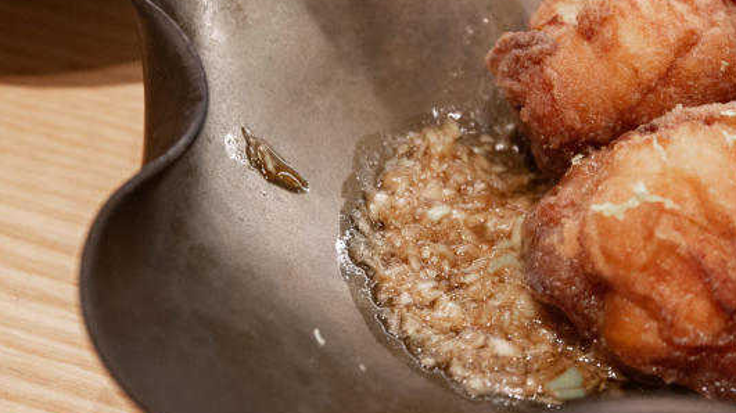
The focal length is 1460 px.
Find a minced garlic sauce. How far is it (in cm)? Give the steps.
Location: (467, 269)
Edge pixels: (401, 139), (545, 402)
Size in the image = √((545 - 401)² + (402 - 139)²) = 300 px
Real size ≈ 5.4 cm
Distance = focal length × real size / size in the image = 1460 × 5.4 / 300 = 26.3 cm
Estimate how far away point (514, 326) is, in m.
0.25
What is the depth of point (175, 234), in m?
0.23
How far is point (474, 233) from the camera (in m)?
0.27
